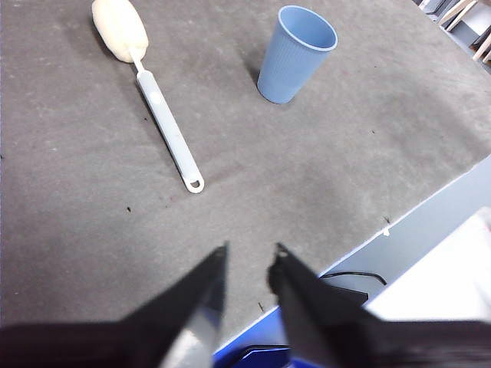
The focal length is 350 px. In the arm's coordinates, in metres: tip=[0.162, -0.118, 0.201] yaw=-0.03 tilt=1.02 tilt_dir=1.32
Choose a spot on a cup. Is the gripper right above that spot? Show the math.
Cup: pixel (294, 61)
Where the gripper would land: (173, 352)
Gap right in the picture ≈ 0.097 m
Gap up in the picture ≈ 0.323 m
Picture right, in the arm's axes = (cos(yaw), sin(yaw)) = (cos(-0.03), sin(-0.03)) = (1.000, -0.030)
Picture up, in the arm's axes = (-sin(yaw), cos(yaw)) = (0.030, 1.000)
Move = gap right × picture right + gap up × picture up = 0.097 × (1.000, -0.030) + 0.323 × (0.030, 1.000) = (0.107, 0.320) m
Target = tip + move = (0.162, -0.118) + (0.107, 0.320) = (0.269, 0.202) m
Length of the move = √(0.107² + 0.320²) = 0.337 m
Lined up (within 0.02 m)? 0.337 ≥ 0.02, so no
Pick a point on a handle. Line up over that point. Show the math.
Handle: pixel (192, 176)
Where the gripper would land: (173, 352)
Gap right in the picture ≈ -0.003 m
Gap up in the picture ≈ 0.170 m
Picture right, in the arm's axes = (cos(yaw), sin(yaw)) = (cos(-0.03), sin(-0.03)) = (1.000, -0.030)
Picture up, in the arm's axes = (-sin(yaw), cos(yaw)) = (0.030, 1.000)
Move = gap right × picture right + gap up × picture up = -0.003 × (1.000, -0.030) + 0.170 × (0.030, 1.000) = (0.002, 0.170) m
Target = tip + move = (0.162, -0.118) + (0.002, 0.170) = (0.164, 0.052) m
Length of the move = √(0.002² + 0.170²) = 0.170 m
Lined up before moving (within 0.02 m)? 0.170 ≥ 0.02, so no
